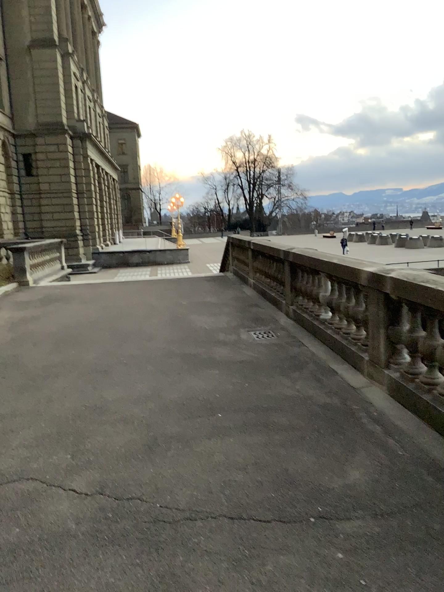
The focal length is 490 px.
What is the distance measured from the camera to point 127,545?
237 centimetres

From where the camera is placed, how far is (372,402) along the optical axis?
417 centimetres

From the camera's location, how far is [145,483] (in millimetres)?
2916

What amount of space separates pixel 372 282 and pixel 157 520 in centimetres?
274

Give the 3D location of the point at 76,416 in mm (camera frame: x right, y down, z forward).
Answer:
(-1152, 1009, 3920)

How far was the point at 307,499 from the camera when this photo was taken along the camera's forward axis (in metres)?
2.77

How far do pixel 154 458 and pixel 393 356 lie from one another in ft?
7.64

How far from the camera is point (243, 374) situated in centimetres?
488

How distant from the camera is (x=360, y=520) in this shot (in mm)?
2586

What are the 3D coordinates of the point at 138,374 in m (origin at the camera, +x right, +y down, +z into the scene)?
(-0.81, 0.84, 4.87)

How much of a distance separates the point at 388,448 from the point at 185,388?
1.87 m

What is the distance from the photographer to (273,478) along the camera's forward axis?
9.76ft

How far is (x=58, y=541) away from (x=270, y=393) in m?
2.36

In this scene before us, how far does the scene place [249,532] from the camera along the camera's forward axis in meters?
2.48

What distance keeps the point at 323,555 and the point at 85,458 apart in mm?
1658

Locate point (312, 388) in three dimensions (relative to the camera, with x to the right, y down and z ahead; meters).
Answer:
(0.84, 0.91, 4.51)

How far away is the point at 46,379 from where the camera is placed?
4.78 metres
